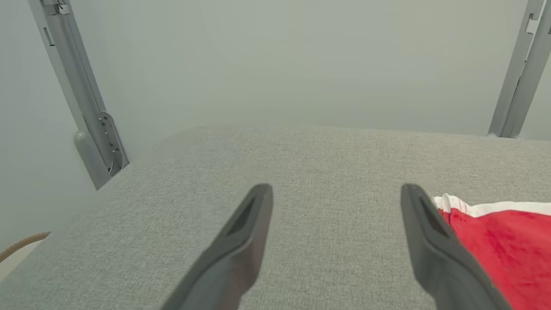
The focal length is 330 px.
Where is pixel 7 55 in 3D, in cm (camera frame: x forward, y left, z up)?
(61.4, 45.6, 16.9)

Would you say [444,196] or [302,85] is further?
[302,85]

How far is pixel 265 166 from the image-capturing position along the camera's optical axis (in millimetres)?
384

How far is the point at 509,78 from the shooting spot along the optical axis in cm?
62.9

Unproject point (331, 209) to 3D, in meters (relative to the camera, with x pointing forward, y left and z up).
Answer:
(0.303, -0.054, -0.052)

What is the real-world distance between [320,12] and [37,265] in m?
0.61

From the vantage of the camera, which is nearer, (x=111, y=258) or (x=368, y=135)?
(x=111, y=258)

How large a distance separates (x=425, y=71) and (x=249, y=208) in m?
0.69

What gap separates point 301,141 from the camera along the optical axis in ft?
1.43

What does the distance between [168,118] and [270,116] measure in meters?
0.28

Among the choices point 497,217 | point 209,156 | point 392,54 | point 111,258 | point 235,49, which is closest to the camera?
point 497,217

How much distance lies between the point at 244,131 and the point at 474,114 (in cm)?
53.0

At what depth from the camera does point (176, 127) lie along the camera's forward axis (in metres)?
0.90

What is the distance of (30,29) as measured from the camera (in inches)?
25.83

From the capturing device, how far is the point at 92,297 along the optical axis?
0.25 meters

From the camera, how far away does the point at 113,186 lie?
40.1 centimetres

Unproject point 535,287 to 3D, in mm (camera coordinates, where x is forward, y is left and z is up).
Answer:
(199, -185, -94)

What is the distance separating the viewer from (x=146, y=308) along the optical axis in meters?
0.24

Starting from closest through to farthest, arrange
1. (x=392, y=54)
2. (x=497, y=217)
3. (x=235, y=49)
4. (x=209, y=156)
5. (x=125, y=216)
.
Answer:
(x=497, y=217)
(x=125, y=216)
(x=209, y=156)
(x=392, y=54)
(x=235, y=49)

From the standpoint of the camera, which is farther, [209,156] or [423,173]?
[209,156]

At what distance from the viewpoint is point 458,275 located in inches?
2.65

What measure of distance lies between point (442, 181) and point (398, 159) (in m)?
0.06

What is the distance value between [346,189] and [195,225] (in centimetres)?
15.0
